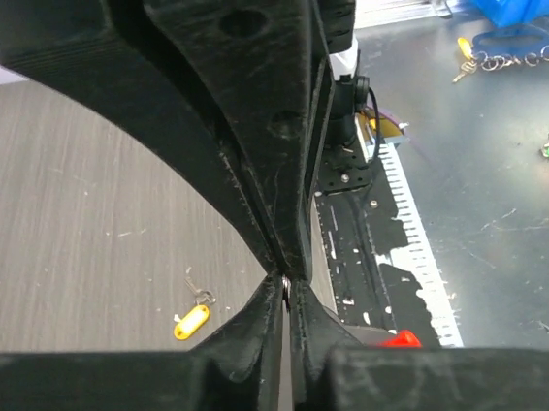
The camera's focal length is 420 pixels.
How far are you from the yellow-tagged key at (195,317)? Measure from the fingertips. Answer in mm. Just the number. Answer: 377
